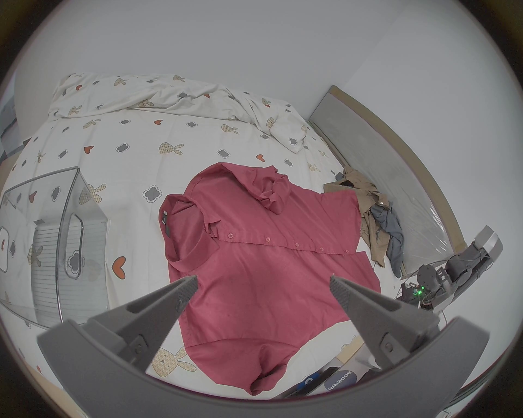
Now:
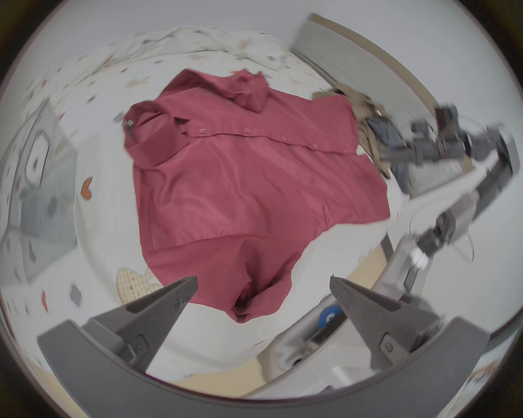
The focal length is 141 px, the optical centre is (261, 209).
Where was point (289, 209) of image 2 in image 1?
[293, 315]
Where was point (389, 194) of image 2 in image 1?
[381, 285]
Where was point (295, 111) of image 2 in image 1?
[309, 212]
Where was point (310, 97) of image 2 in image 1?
[322, 190]
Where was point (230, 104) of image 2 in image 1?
[255, 204]
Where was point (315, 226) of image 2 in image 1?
[311, 328]
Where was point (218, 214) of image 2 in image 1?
[240, 319]
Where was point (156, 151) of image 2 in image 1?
[193, 259]
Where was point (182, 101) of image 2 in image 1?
[215, 197]
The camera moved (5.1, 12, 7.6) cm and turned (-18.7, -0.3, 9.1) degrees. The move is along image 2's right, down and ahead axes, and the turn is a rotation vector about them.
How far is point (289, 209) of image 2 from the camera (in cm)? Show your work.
In image 1: (293, 315)
Lens distortion: too large to triangulate
Depth ≈ 23.5 cm
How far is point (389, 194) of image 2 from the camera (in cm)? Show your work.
In image 1: (381, 285)
Lens distortion: too large to triangulate
Depth ≈ 41.9 cm
